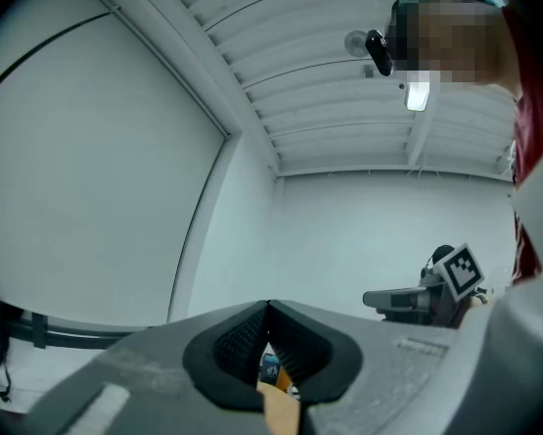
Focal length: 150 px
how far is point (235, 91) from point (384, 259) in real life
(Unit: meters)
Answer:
~2.43 m
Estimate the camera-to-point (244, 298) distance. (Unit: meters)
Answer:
~1.43 m
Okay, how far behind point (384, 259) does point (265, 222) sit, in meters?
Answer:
~0.55 m
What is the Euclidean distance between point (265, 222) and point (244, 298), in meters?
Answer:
~0.98 m
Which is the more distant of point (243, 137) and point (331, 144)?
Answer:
Point (331, 144)
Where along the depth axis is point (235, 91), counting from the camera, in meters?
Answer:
~1.25 m
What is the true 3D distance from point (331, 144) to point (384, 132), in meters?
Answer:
~0.70 m
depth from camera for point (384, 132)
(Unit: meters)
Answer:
~1.46 m
